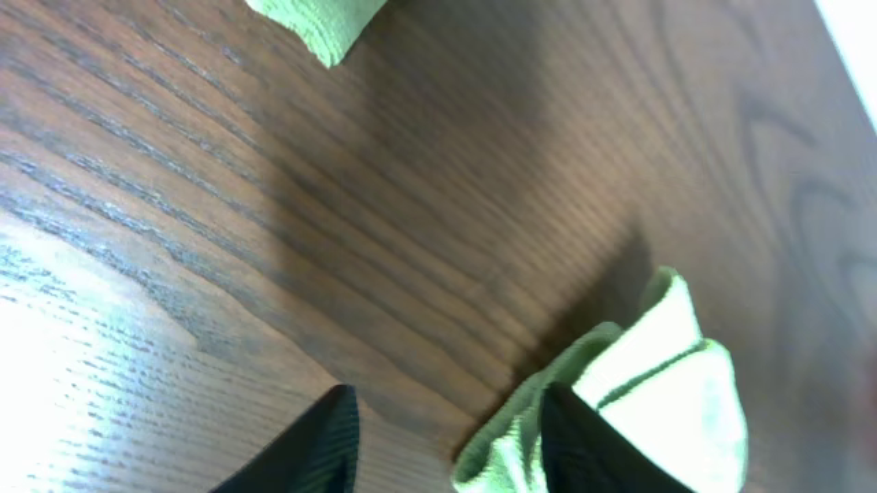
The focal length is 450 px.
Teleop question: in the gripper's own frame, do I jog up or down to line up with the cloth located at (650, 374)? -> down
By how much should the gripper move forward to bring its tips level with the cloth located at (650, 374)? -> approximately 7.9 cm
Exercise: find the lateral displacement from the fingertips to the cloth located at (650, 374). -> 9.2 cm to the right
